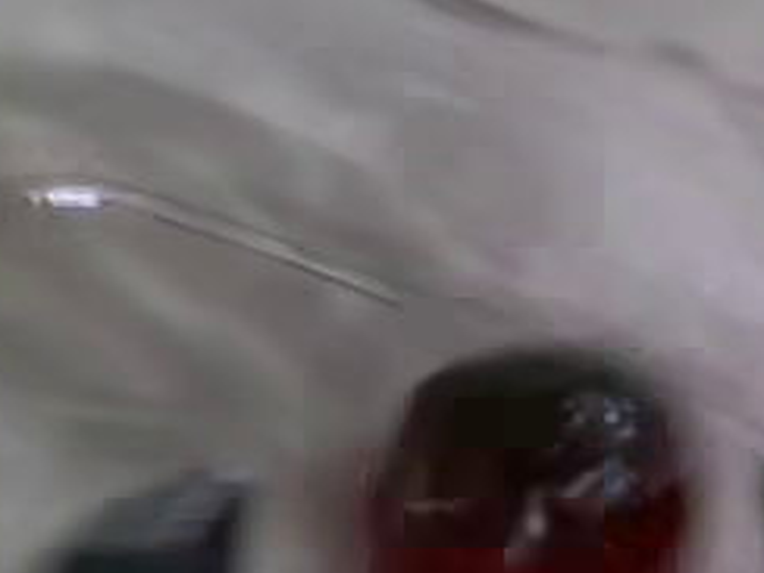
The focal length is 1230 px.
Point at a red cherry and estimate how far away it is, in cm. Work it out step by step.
Location: (533, 508)
Edge pixels: (370, 499), (687, 531)
Size in the image = sqrt((687 - 370)^2 + (531 - 499)^2) = 319 px
Real size ≈ 2.9 cm
Distance from the camera = focal length * real size / size in the image = 1230 * 2.9 / 319 = 11.2 cm
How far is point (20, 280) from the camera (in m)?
0.103
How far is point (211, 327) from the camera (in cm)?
10.8
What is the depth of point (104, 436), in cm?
10.6
